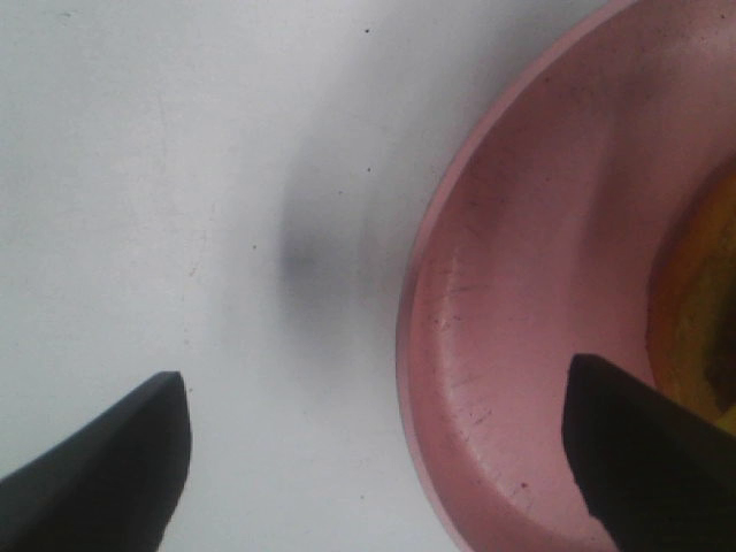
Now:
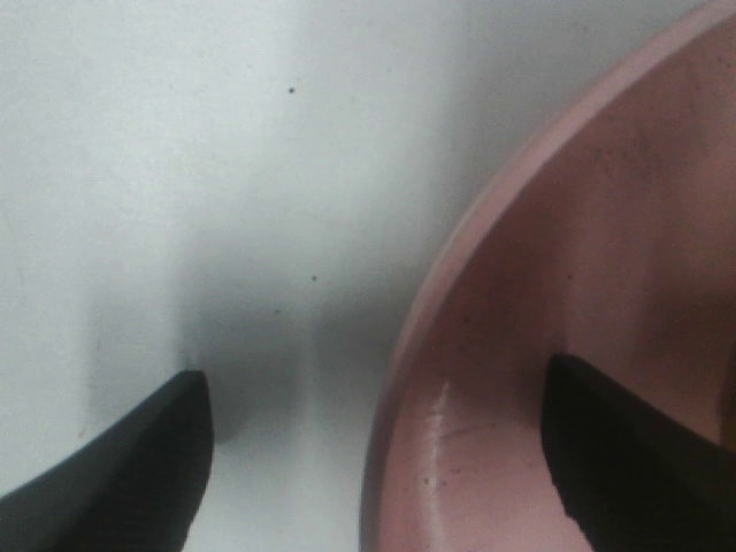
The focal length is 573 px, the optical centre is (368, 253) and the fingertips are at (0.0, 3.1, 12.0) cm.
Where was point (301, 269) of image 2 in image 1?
[360, 162]
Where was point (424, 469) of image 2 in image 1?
[436, 312]
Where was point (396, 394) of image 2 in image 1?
[418, 263]
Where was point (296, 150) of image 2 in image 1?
[365, 74]
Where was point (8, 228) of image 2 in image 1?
[161, 113]
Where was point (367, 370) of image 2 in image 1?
[400, 241]
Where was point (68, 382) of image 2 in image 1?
[188, 233]
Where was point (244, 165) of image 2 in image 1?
[327, 83]
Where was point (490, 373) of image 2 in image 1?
[486, 245]
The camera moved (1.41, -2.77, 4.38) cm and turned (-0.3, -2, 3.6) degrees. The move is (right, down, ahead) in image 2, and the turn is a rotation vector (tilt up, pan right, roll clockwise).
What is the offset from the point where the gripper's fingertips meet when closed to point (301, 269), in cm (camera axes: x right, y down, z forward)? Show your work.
In image 1: (360, 162)
Lens distortion: small
With the camera's turn undone = (360, 162) rotated by (0.3, 2, -3.6) degrees = (374, 159)
Parallax in y = 159 - 269 = -110 px
Pixels from centre = 159 - 253 = -94 px
Depth = (focal length × move down - pixels from centre × move ahead) / parallax = (573 × (-2.77) - (-94) × 4.38) / (-110) = (-1587.21 - (-411.72)) / (-110) = -1175.49 / (-110) = 10.7 cm
Right of the camera = (x - centre x) × depth / focal length = (301 - 368) × 10.7 / 573 = -1.3 cm
Down from the camera = (y - centre y) × depth / focal length = (269 - 253) × 10.7 / 573 = 0.3 cm
From the fingertips = (right, down, depth) - fingertips = (-1.3, 0.3, 10.7) - (0.0, 3.1, 12.0) = (-1.3, -2.8, -1.3) cm
Would the fingertips close on that exact spot? no
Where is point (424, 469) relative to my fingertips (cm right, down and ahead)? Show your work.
In image 1: (436, 312)
Lens distortion: small
With the camera's turn undone = (436, 312) rotated by (0.3, 2, -3.6) degrees = (460, 304)
Parallax in y = 304 - 469 = -165 px
Pixels from centre = 304 - 253 = 51 px
Depth = (focal length × move down - pixels from centre × move ahead) / parallax = (573 × (-2.77) - 51 × 4.38) / (-165) = (-1587.21 - 223.38) / (-165) = -1810.59 / (-165) = 11.0 cm
Right of the camera = (x - centre x) × depth / focal length = (424 - 368) × 11.0 / 573 = 1.1 cm
Down from the camera = (y - centre y) × depth / focal length = (469 - 253) × 11.0 / 573 = 4.1 cm
From the fingertips = (right, down, depth) - fingertips = (1.1, 4.1, 11.0) - (0.0, 3.1, 12.0) = (1.1, 1.0, -1.0) cm
Would the fingertips close on that exact spot? yes
